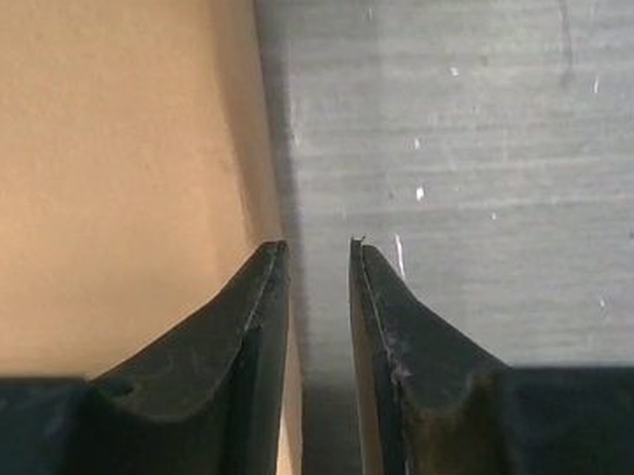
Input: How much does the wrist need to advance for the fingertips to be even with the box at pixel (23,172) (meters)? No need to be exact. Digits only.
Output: 0.06
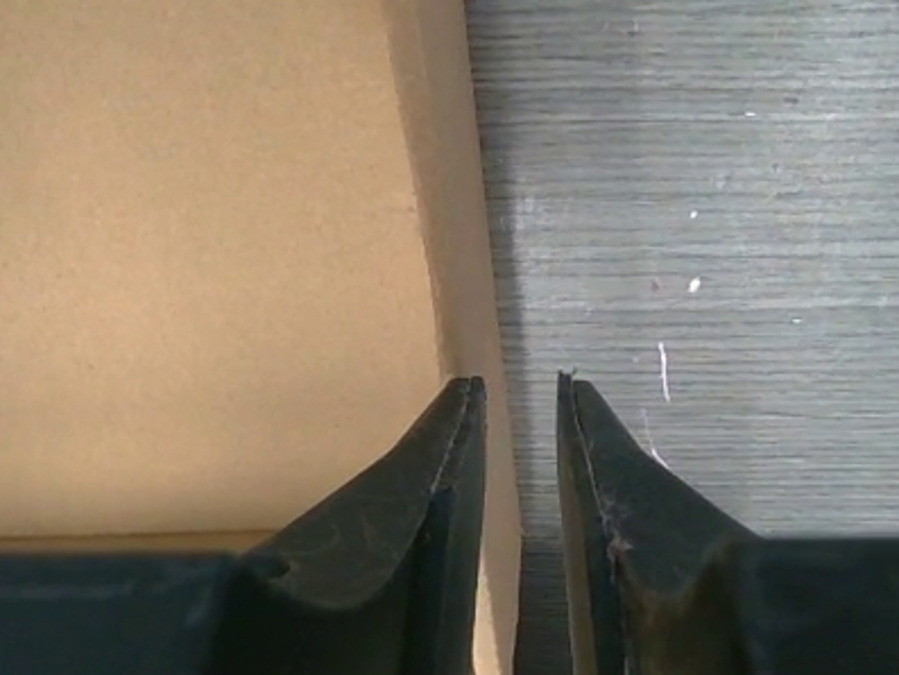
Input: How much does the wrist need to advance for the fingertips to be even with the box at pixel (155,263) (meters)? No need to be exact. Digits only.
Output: 0.06
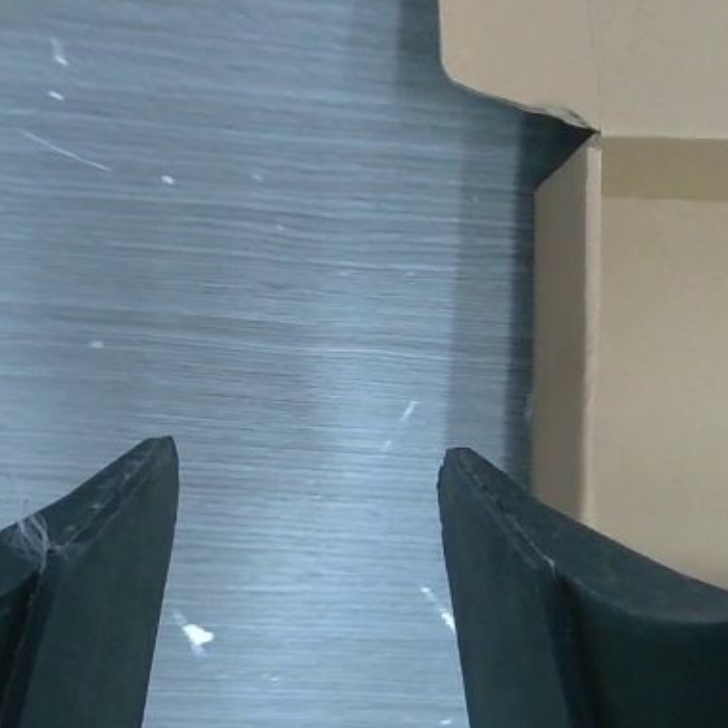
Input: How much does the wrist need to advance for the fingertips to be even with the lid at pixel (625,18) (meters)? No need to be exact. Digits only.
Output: 0.21
